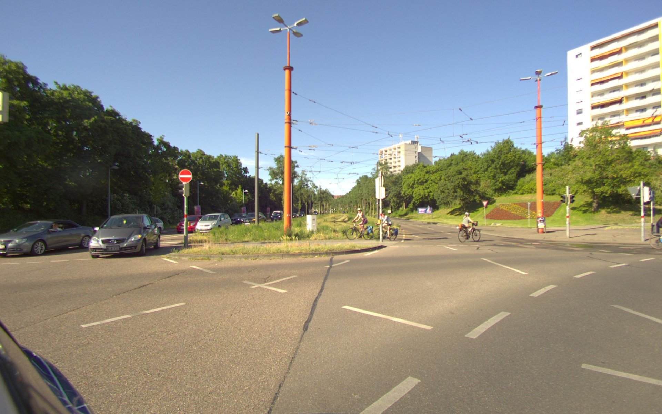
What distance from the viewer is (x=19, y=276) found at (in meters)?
8.63

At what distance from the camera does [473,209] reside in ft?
195

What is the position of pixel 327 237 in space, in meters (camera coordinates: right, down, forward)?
(0.09, 1.83, 20.66)

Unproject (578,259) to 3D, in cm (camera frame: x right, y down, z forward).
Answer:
(884, 181, 1202)

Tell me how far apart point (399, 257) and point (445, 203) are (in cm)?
4767

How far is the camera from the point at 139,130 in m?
35.4

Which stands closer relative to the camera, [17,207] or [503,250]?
[503,250]

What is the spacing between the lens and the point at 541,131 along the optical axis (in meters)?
28.0

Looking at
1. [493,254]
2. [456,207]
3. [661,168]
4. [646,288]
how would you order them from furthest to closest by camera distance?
[456,207], [661,168], [493,254], [646,288]

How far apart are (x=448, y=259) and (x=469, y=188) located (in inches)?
1951

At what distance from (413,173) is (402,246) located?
62.9 metres

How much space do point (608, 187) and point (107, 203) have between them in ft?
193

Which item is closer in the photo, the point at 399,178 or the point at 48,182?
the point at 48,182

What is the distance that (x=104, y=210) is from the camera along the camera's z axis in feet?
122

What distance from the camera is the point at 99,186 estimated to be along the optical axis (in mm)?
32200

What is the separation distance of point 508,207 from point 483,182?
11.9 meters

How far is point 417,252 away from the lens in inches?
532

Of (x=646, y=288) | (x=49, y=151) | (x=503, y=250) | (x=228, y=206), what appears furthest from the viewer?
(x=228, y=206)

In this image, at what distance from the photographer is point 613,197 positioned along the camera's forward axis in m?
46.7

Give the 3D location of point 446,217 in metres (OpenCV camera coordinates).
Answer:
(21.60, 2.01, 61.55)

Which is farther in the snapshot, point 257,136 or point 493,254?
point 257,136

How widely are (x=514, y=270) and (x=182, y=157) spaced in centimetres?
5403

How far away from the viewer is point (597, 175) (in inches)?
1638
